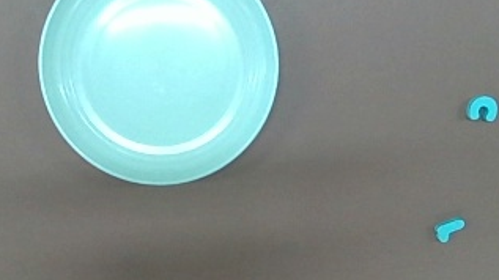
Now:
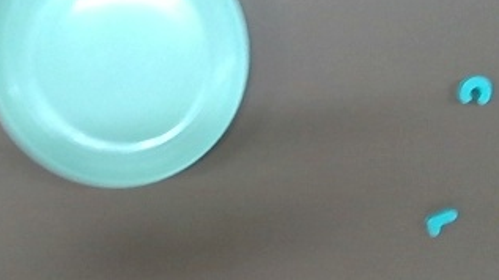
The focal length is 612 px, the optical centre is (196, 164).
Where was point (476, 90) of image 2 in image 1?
[483, 108]
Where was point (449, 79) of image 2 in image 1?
[459, 98]
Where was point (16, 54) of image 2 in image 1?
[67, 61]
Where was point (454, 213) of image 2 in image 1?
[461, 222]
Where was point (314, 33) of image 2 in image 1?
[337, 52]
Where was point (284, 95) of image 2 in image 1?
[308, 107]
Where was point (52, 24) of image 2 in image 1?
[101, 35]
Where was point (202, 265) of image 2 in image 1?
[227, 263]
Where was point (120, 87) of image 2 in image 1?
[160, 95]
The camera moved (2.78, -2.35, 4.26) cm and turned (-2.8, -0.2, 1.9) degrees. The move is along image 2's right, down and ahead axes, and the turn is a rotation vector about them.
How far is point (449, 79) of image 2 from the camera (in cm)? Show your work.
Same point in image 1: (459, 98)
Lens distortion: small
With the camera's turn undone = (459, 98) rotated by (2.8, 0.2, -1.9) degrees = (460, 59)
Disparity in y = 59 - 79 = -20 px
Pixels from centre = 59 - 164 = -105 px
Depth = (focal length * move down - pixels from centre * move ahead) / disparity = (612 * (-2.35) - (-105) * 4.26) / (-20) = (-1438.2 - (-447.3)) / (-20) = -990.9 / (-20) = 49.5 cm
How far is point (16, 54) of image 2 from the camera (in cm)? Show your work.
Same point in image 1: (67, 61)
Lens distortion: small
With the camera's turn undone = (67, 61) rotated by (2.8, 0.2, -1.9) degrees = (64, 34)
Disparity in x = 64 - 16 = 48 px
Pixels from centre = 64 - 196 = -132 px
Depth = (focal length * move right - pixels from centre * move ahead) / disparity = (612 * 2.78 - (-132) * 4.26) / 48 = (1701.36 - (-562.32)) / 48 = 2263.68 / 48 = 47.2 cm
